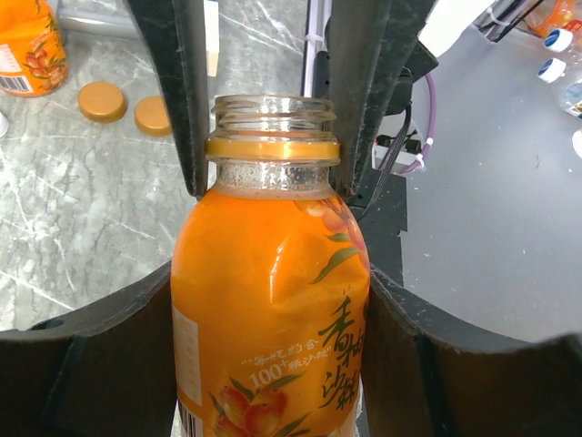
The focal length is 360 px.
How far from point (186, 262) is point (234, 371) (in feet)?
0.10

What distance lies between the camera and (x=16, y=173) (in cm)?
29.4

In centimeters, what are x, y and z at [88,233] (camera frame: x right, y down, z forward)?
(-16.6, 1.0, 29.1)

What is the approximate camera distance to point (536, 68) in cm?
55.6

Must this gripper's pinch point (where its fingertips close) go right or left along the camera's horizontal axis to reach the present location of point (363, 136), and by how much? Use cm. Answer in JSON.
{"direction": "right", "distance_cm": 2.6}

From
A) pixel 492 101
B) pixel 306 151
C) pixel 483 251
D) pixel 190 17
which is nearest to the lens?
pixel 190 17

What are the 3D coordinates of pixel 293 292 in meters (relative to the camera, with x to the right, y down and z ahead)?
(0.001, 0.018, 0.087)

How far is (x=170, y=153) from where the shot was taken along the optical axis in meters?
0.34

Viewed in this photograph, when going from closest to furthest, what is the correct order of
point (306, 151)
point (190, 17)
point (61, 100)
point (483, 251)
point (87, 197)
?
point (190, 17) → point (306, 151) → point (87, 197) → point (61, 100) → point (483, 251)

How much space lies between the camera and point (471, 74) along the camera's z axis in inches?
19.91

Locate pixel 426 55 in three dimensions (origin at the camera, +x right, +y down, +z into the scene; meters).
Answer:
(0.106, -0.127, 0.273)

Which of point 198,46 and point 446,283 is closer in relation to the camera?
point 198,46

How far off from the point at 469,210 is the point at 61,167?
42.0 centimetres

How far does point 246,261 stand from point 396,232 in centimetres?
30.6

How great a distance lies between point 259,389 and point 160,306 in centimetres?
3.6

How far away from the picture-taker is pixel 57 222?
0.945ft

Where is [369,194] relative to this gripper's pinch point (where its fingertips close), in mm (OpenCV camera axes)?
(87, -45, 214)

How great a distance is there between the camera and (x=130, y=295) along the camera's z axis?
0.315 feet

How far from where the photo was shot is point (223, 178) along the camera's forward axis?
99 millimetres

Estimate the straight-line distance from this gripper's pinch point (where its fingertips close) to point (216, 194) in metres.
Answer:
0.06

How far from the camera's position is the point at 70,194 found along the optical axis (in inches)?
11.77

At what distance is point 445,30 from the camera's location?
255mm

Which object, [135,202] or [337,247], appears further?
[135,202]

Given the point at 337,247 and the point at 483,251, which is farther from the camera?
the point at 483,251

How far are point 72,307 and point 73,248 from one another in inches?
1.83

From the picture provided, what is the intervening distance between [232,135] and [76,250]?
0.821 feet

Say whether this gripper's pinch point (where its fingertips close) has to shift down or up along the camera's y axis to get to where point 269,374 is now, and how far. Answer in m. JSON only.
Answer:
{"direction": "down", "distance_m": 0.022}
